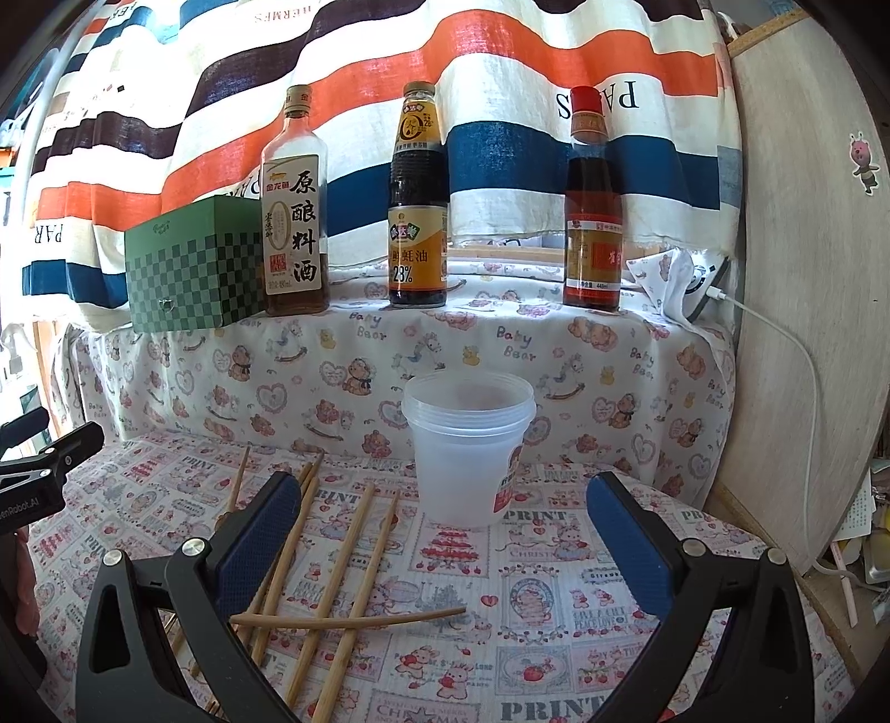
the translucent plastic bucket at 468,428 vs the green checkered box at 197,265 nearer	The translucent plastic bucket.
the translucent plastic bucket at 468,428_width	8 centimetres.
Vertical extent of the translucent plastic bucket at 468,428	10 centimetres.
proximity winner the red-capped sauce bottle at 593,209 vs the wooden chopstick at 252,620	The wooden chopstick.
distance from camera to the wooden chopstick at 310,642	14 centimetres.
